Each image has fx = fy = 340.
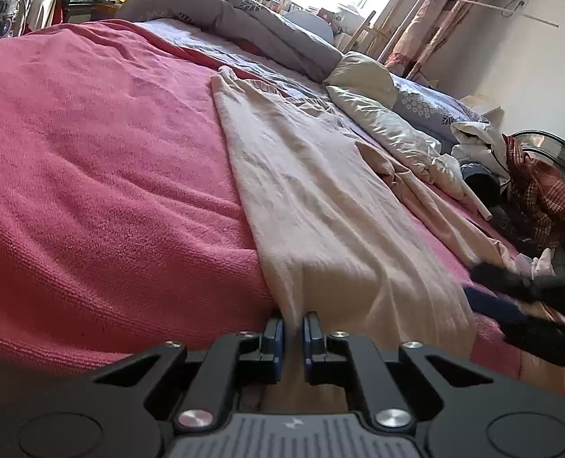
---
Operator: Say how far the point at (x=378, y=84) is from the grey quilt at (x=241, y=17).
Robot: The distance is about 53.1 cm.
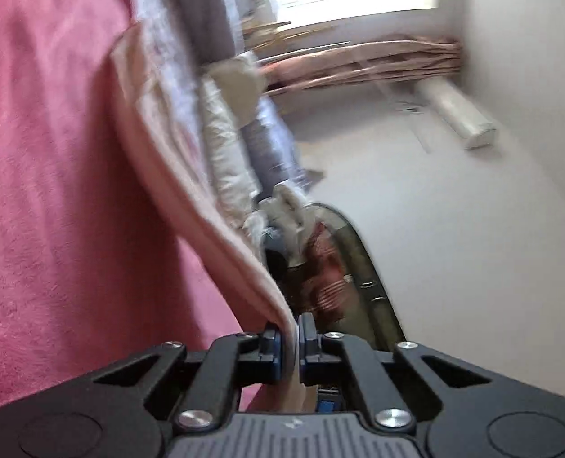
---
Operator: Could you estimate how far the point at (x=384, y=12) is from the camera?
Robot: I'd estimate 222.4 cm.
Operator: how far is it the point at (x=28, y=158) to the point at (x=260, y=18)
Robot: Roughly 258.2 cm.
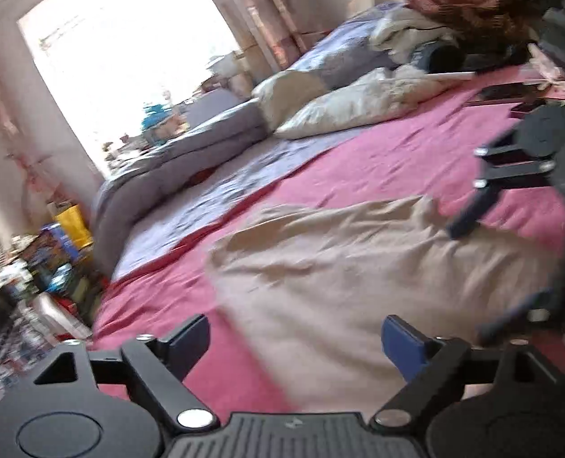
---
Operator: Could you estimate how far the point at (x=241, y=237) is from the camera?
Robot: It's 43.8 cm away.
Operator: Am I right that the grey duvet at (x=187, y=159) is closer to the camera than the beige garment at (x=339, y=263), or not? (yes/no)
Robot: no
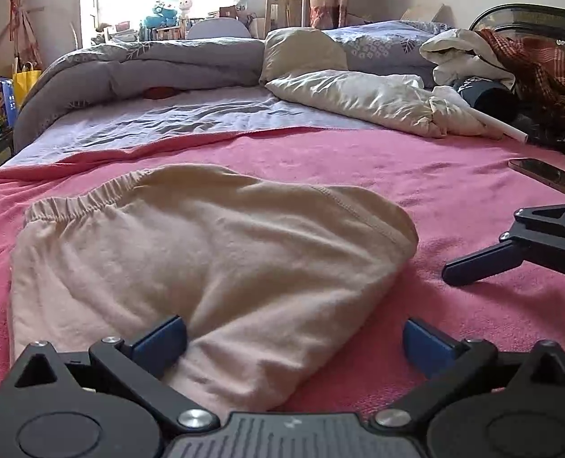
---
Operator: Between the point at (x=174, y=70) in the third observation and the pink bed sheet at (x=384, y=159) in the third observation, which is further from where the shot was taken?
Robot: My answer is the point at (x=174, y=70) in the third observation.
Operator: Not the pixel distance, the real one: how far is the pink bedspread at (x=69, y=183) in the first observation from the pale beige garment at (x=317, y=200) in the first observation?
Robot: That's roughly 15.8 cm.
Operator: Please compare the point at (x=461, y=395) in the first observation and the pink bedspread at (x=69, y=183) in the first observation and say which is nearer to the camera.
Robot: The point at (x=461, y=395) in the first observation sits closer.
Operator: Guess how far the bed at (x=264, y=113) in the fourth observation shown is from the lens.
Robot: I'd say 62.1 cm.
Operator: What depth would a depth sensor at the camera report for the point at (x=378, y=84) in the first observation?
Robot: The camera is 107.5 cm from the point at (x=378, y=84) in the first observation.
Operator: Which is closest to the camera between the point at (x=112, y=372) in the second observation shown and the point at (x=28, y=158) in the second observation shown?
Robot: It looks like the point at (x=112, y=372) in the second observation shown is nearer.
